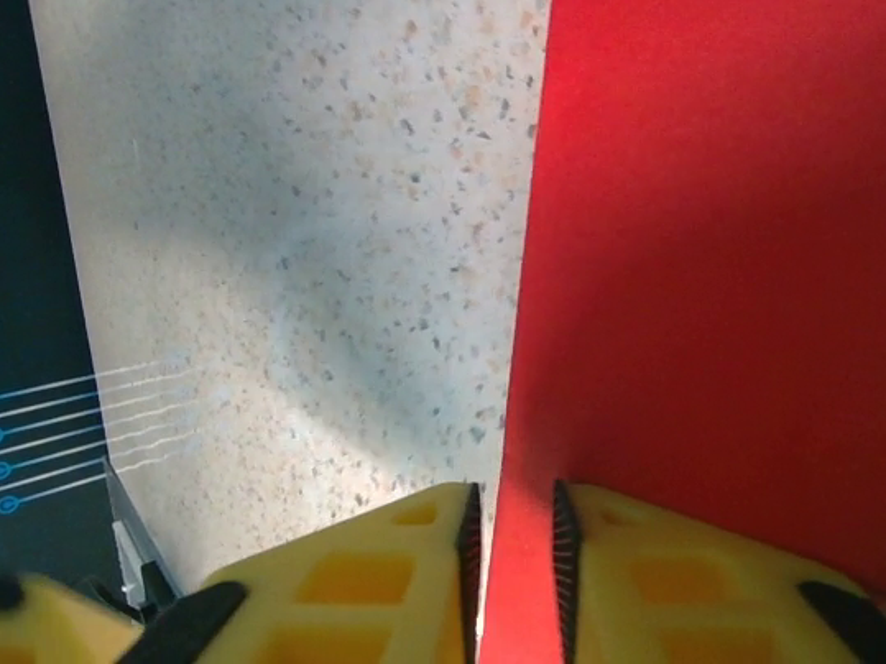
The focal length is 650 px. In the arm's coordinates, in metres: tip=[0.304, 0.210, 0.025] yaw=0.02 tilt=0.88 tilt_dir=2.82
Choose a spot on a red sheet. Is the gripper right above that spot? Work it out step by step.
Red sheet: pixel (760, 311)
Going straight down, the gripper lands at: (610, 469)
Gap right in the picture ≈ 0.029 m
Gap up in the picture ≈ 0.033 m
Picture right, in the arm's axes = (cos(yaw), sin(yaw)) = (cos(0.02), sin(0.02)) = (1.000, 0.020)
Picture up, in the arm's axes = (-sin(yaw), cos(yaw)) = (-0.020, 1.000)
Move = gap right × picture right + gap up × picture up = 0.029 × (1.000, 0.020) + 0.033 × (-0.020, 1.000) = (0.028, 0.034) m
New position = tip + move = (0.304, 0.210) + (0.028, 0.034) = (0.332, 0.244) m
Distance to move = √(0.028² + 0.034²) = 0.044 m
Lined up (within 0.02 m)? 0.044 ≥ 0.02, so no
